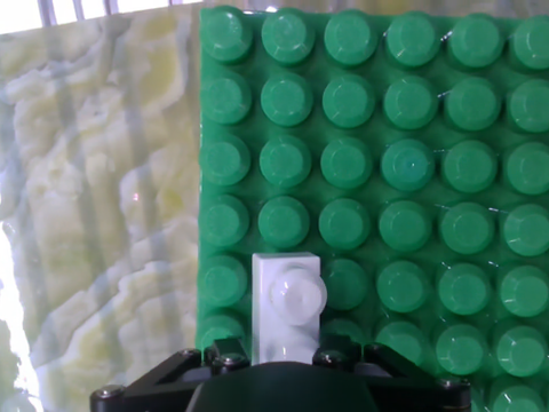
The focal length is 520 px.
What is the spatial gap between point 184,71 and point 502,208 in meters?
0.204

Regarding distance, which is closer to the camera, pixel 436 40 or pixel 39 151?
pixel 436 40

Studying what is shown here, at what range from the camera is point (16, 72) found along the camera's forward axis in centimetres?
32.9

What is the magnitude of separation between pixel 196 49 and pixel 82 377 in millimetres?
222

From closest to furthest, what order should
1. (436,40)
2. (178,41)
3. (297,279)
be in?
1. (297,279)
2. (436,40)
3. (178,41)

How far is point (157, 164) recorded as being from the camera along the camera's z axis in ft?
1.084

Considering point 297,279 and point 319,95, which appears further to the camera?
point 319,95

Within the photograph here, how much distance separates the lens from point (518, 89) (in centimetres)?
25.5

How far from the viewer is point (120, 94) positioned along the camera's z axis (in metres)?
0.328

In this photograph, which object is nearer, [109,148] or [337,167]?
[337,167]

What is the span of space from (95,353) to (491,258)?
250 millimetres

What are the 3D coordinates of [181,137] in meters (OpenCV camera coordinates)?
(-0.059, -0.043, 0.328)

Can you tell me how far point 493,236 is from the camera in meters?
0.267

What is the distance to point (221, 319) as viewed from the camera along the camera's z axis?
0.893 ft

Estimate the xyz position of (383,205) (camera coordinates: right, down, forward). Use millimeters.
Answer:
(57, 0, 268)

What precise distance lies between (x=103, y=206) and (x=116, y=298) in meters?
0.059

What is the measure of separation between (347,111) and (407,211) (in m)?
0.059

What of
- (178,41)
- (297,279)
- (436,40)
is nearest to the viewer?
(297,279)

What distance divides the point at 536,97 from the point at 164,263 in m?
0.236

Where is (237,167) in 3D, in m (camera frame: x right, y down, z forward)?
(-0.019, -0.020, 0.263)

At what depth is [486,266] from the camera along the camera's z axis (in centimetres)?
27.1

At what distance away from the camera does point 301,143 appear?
0.860ft

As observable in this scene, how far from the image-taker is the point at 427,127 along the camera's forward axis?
0.264m
